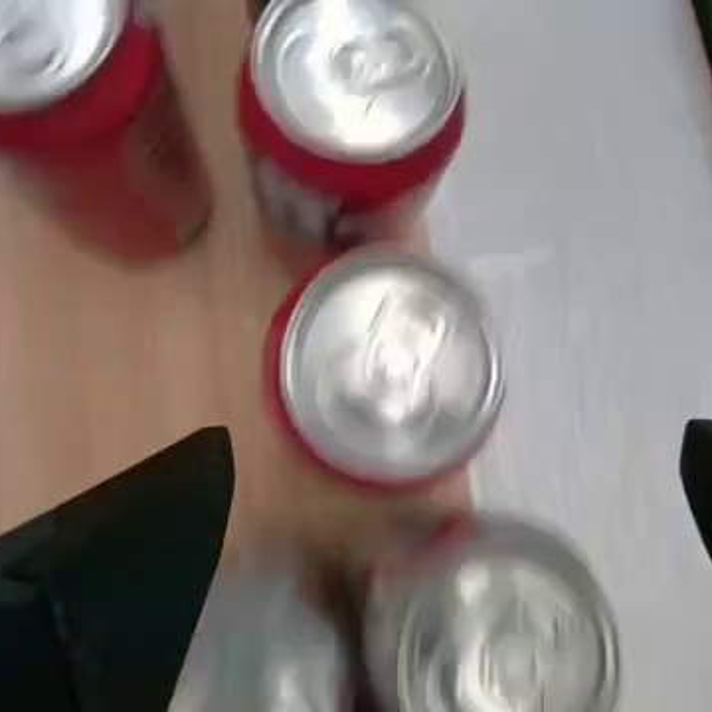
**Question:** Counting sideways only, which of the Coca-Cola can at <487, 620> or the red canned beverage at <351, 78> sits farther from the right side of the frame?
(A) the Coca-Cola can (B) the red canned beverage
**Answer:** B

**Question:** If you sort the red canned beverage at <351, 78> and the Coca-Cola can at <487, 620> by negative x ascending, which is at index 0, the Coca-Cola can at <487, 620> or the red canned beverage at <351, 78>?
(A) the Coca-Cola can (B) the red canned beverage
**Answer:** A

